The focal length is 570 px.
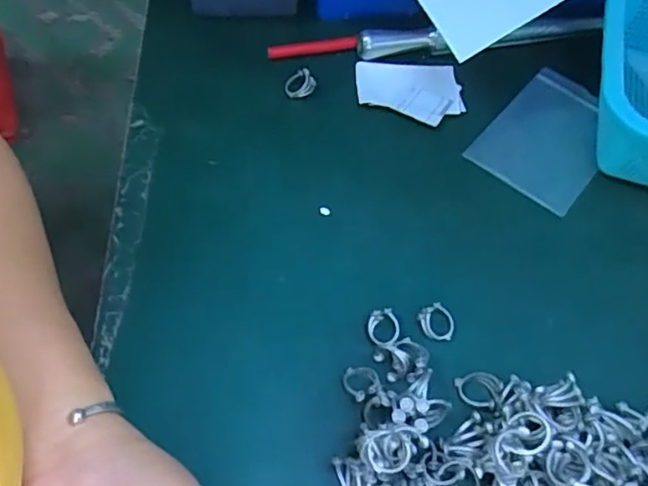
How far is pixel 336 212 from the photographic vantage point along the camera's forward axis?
1.291ft

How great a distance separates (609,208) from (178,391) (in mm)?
311

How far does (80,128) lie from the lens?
1.538m

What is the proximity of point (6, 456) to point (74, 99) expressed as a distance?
1.572 m

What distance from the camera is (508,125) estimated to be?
0.441m

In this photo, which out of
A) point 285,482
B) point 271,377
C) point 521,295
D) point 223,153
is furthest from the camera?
point 223,153

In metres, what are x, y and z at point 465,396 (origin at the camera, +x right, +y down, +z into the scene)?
(0.079, 0.086, 0.332)

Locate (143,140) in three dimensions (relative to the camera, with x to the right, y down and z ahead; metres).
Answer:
(-0.135, -0.076, 0.419)

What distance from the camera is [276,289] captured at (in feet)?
1.200

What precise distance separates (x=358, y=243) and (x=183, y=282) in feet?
0.383

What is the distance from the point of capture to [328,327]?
0.350 meters

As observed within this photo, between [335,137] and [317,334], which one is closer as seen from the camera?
[317,334]

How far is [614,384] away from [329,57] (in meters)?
0.311

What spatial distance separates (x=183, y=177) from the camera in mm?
407

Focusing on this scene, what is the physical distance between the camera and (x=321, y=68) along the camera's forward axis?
46.6cm

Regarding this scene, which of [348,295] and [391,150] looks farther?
[391,150]

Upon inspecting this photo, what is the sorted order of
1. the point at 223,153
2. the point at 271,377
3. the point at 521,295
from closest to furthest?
the point at 271,377 < the point at 521,295 < the point at 223,153

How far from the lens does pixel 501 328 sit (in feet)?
1.176

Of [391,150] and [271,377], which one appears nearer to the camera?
[271,377]

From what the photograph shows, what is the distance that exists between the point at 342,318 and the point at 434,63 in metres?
0.236

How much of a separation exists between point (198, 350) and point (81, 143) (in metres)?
1.366

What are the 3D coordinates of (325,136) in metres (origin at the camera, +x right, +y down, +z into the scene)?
(0.000, -0.079, 0.428)

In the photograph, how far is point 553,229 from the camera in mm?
397
